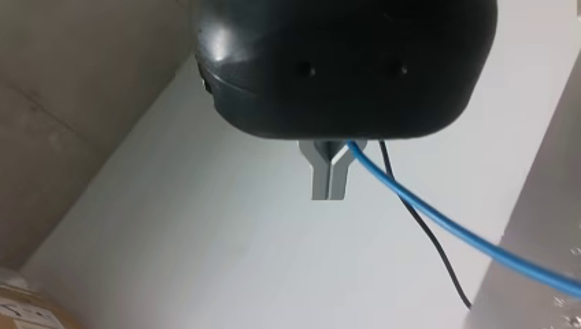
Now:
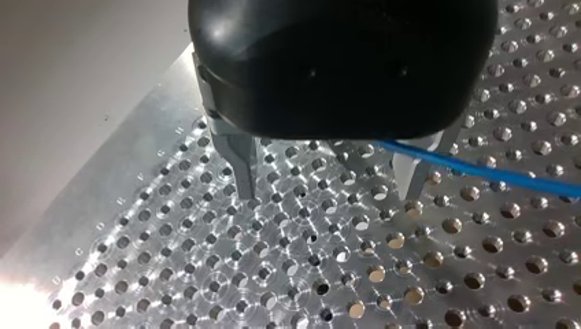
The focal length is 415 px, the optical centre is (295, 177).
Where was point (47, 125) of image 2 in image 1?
[186, 260]
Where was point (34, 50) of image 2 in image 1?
[166, 186]
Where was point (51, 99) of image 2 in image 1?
[187, 233]
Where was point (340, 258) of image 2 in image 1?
out of view
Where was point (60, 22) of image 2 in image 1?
[185, 158]
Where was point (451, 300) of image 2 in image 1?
out of view
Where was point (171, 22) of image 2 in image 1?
[286, 147]
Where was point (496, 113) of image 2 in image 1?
out of view
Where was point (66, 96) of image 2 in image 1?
[200, 229]
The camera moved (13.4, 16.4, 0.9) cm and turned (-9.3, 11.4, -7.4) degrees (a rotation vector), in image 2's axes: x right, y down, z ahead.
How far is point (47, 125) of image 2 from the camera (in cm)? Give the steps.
Match in image 1: (186, 260)
Lens distortion: small
With the camera's turn undone = (186, 260) rotated by (9.3, -11.4, 7.4) degrees = (88, 174)
Shift in y = 174 - 125 = 49 px
Pixels from centre = 174 - 177 = -3 px
Depth = (focal length × move down - pixels from centre × move ahead) / shift = (415 × 16.4 - (-3) × 0.9) / 49 = (6806 - (-2.7)) / 49 = 6808.7 / 49 = 139.0 cm
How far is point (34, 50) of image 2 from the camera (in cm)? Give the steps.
Match in image 1: (166, 186)
Lens distortion: small
With the camera's turn undone = (166, 186) rotated by (9.3, -11.4, 7.4) degrees = (70, 92)
Shift in y = 92 - 50 = 42 px
Pixels from centre = 92 - 177 = -85 px
Depth = (focal length × move down - pixels from centre × move ahead) / shift = (415 × 16.4 - (-85) × 0.9) / 42 = (6806 - (-76.5)) / 42 = 6882.5 / 42 = 163.9 cm
